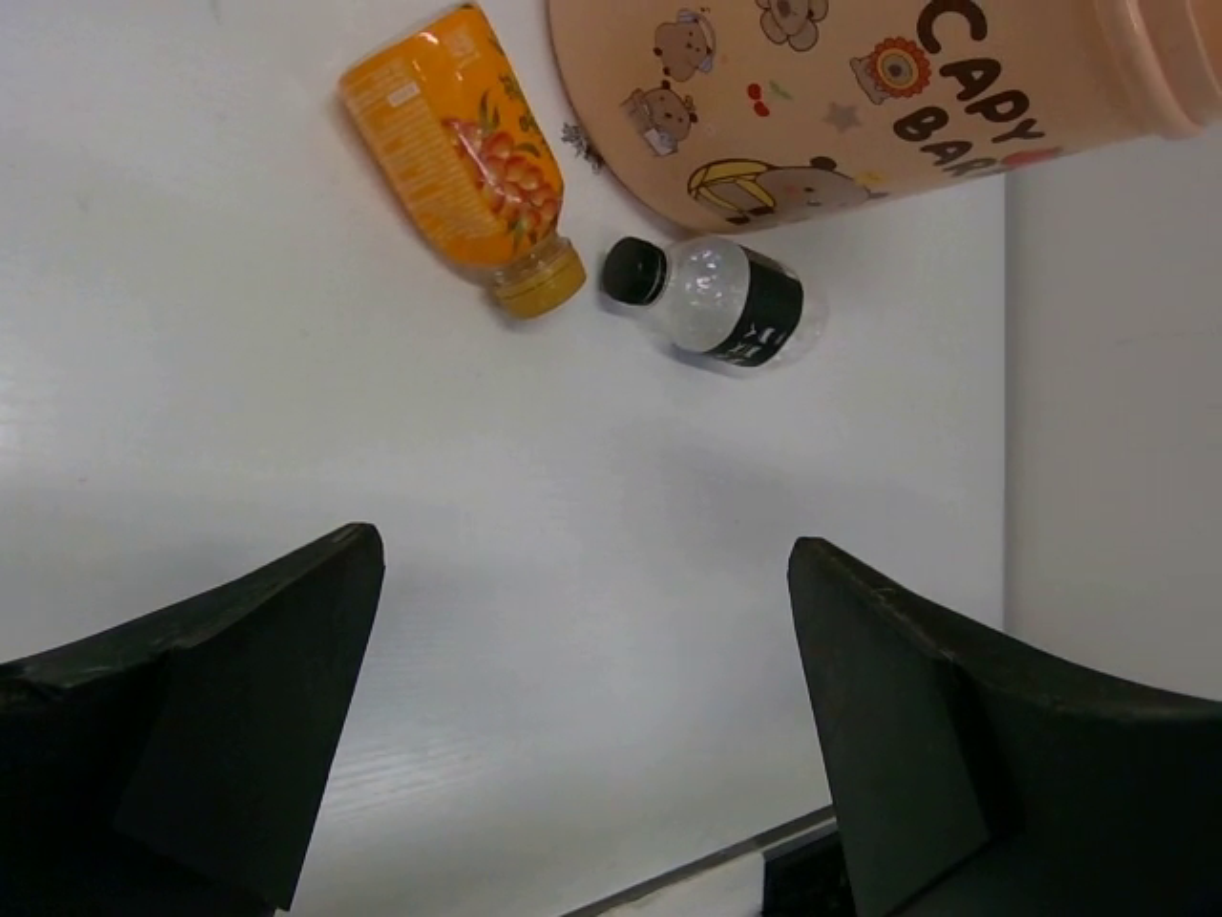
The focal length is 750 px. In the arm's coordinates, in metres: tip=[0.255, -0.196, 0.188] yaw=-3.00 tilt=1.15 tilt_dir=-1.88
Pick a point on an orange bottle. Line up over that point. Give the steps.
Orange bottle: pixel (459, 157)
Spot straight below the gripper: (269, 535)
Gap right in the image: about 0.043 m
Gap up in the image: about 0.140 m
Image right, in the arm's axes = (cos(yaw), sin(yaw)) = (cos(-3.00), sin(-3.00)) = (-0.990, -0.141)
Image up, in the arm's axes = (-sin(yaw), cos(yaw)) = (0.141, -0.990)
Move = gap right * image right + gap up * image up = 0.043 * (-0.990, -0.141) + 0.140 * (0.141, -0.990) = (-0.023, -0.145) m
Target = tip + move = (0.255, -0.196) + (-0.023, -0.145) = (0.232, -0.341) m
Length of the move = sqrt((-0.023)^2 + (-0.145)^2) = 0.147 m
Already lined up (within 0.02 m)? 0.147 >= 0.02, so no
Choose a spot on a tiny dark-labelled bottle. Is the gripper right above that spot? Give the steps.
Tiny dark-labelled bottle: pixel (716, 300)
Spot straight below the gripper: (269, 535)
Gap right in the image: about 0.195 m
Gap up in the image: about 0.119 m
Image right, in the arm's axes = (cos(yaw), sin(yaw)) = (cos(-3.00), sin(-3.00)) = (-0.990, -0.141)
Image up, in the arm's axes = (-sin(yaw), cos(yaw)) = (0.141, -0.990)
Move = gap right * image right + gap up * image up = 0.195 * (-0.990, -0.141) + 0.119 * (0.141, -0.990) = (-0.176, -0.145) m
Target = tip + move = (0.255, -0.196) + (-0.176, -0.145) = (0.079, -0.341) m
Length of the move = sqrt((-0.176)^2 + (-0.145)^2) = 0.228 m
Lined up (within 0.02 m)? 0.228 >= 0.02, so no
